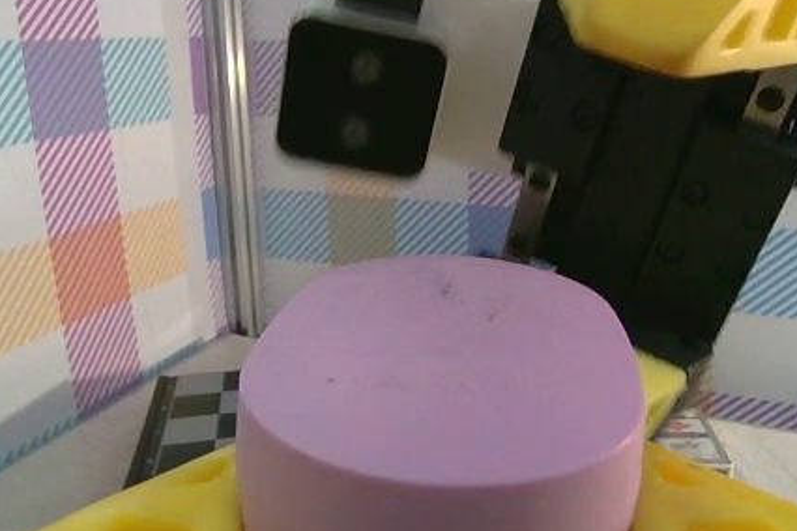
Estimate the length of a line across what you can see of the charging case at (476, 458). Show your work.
True size ≈ 3.6 cm
Edges: (236, 458), (642, 458)
Apparent size = 642 - 236 = 406 px
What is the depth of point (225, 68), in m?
0.847
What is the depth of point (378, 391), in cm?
6.4
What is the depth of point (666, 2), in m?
0.094
